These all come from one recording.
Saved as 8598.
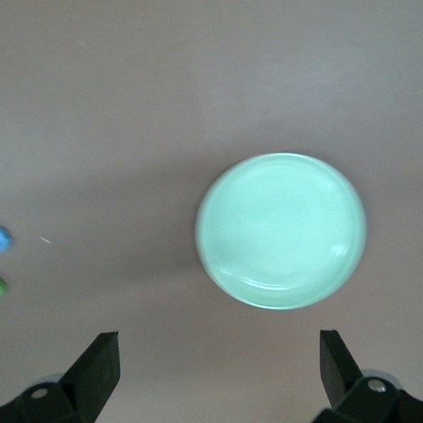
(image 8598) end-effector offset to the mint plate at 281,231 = 6.4cm to the right; 0.5cm up; 27.0cm forward.
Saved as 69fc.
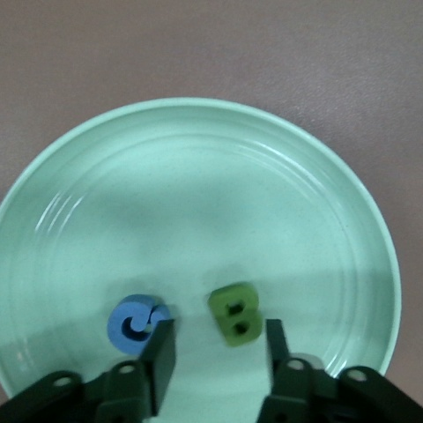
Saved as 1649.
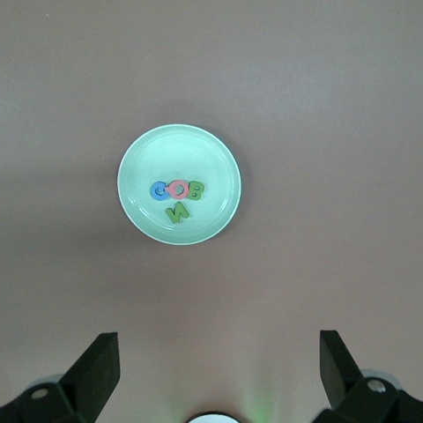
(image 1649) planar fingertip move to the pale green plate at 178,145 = 8.8cm to the left; 12.2cm up.
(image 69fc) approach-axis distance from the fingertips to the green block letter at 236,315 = 1.2cm.
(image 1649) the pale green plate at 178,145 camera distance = 55.3cm.
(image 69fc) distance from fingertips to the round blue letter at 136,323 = 4.6cm.
